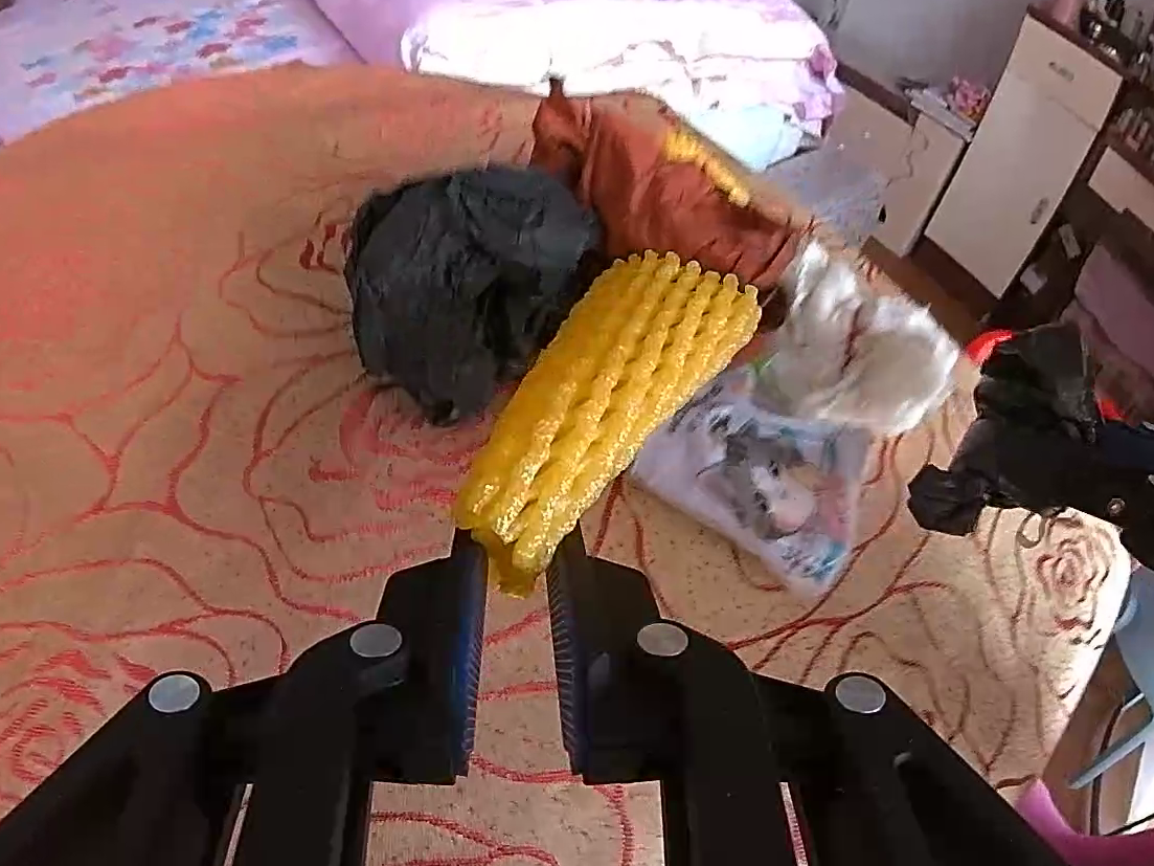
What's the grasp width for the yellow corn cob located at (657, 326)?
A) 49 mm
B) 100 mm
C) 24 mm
C
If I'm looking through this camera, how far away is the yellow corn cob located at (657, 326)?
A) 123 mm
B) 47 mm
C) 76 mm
A
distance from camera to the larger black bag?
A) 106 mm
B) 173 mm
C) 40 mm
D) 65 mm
B
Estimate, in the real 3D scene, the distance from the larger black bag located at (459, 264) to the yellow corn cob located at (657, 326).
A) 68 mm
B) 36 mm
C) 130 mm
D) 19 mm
A
